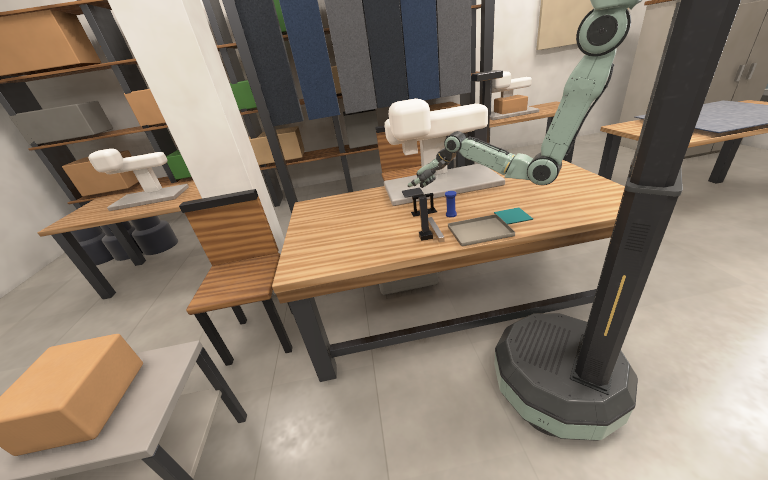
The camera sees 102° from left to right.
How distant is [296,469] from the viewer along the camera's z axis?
141.1 centimetres

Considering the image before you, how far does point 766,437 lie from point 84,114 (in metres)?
5.680

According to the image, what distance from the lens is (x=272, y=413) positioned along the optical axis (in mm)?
1658

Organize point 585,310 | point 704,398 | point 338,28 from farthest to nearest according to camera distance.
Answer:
point 338,28
point 585,310
point 704,398

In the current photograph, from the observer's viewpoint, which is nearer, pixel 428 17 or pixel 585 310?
pixel 585 310

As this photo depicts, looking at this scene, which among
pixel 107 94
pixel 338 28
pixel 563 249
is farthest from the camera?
pixel 107 94

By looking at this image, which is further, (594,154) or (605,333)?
(594,154)

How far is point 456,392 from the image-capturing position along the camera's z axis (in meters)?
1.616

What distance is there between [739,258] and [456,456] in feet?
7.980

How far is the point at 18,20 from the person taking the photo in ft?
9.552

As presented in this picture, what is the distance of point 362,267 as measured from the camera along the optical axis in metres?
1.397

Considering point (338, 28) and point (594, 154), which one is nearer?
point (338, 28)

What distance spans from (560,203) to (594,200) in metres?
0.167

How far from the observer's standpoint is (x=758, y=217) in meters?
2.519

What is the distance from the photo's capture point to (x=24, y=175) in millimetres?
3548

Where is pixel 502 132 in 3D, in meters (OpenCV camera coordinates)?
(1.805, -1.638, 4.733)

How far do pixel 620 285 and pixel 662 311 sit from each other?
126.6 centimetres

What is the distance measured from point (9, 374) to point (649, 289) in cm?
440.5

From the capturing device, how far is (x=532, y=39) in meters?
4.161

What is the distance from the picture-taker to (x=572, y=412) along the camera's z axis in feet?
4.101

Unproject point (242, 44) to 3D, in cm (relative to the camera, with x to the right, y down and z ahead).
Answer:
(-131.9, -182.2, 289.5)

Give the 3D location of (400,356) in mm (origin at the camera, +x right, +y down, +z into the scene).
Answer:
(98, 695, 1854)

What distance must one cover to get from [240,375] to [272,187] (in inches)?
104.95
